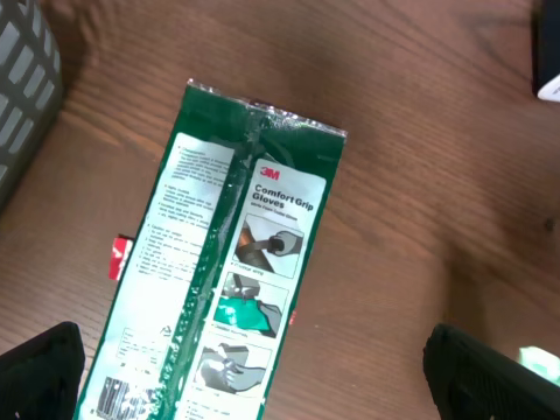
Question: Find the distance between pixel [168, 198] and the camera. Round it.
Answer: roughly 12 in

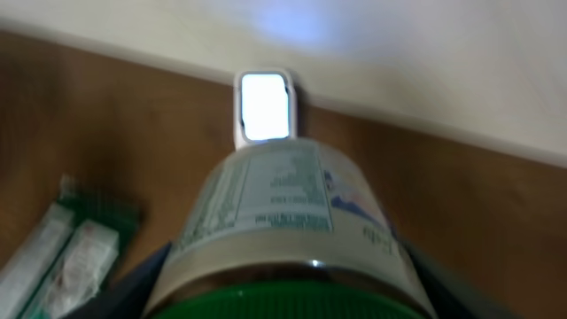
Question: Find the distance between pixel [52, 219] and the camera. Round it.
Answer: roughly 16 in

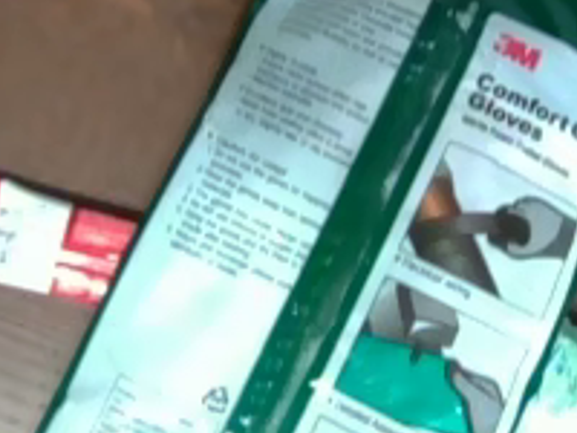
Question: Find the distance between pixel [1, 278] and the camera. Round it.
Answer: roughly 12 in

